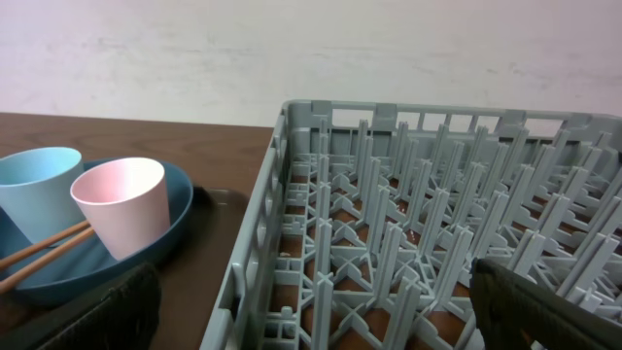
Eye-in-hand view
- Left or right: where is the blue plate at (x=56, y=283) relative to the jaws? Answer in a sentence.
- Relative to my fingers, the blue plate is on my left.
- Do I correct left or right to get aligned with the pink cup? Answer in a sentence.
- The side of the gripper that the pink cup is on is the left.
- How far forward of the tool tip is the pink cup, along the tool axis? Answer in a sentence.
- Counting only the direction the gripper points, the pink cup is ahead of the jaw tips by 0.202 m.
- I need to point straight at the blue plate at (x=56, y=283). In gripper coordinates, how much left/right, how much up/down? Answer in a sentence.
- Aligning the claw with the blue plate at (x=56, y=283) in the gripper frame takes 0.187 m to the left and 0.099 m down.
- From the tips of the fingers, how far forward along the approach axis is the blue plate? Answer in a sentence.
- Ignoring sideways offset, the blue plate is ahead of the fingertips along the approach axis by 0.104 m.
